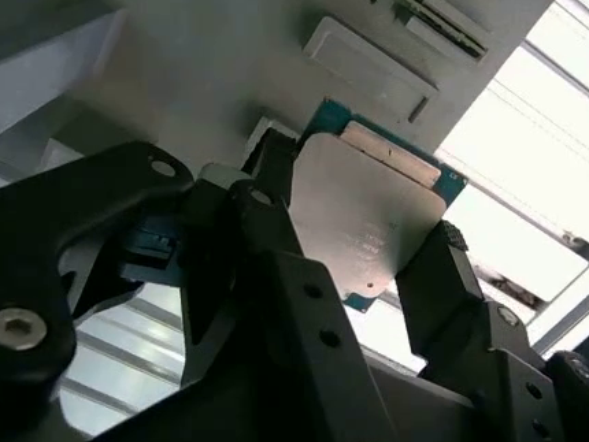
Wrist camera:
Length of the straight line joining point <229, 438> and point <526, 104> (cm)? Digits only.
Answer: 21.8
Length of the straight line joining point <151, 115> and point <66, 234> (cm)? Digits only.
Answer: 16.8
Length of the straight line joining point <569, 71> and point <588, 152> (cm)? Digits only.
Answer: 4.2
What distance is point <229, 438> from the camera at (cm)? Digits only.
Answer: 6.9
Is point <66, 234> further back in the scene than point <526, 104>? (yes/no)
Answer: No.
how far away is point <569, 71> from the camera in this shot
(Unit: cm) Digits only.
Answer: 23.1
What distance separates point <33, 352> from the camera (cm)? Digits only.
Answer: 6.3
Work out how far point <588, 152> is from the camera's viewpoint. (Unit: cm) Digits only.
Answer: 24.8
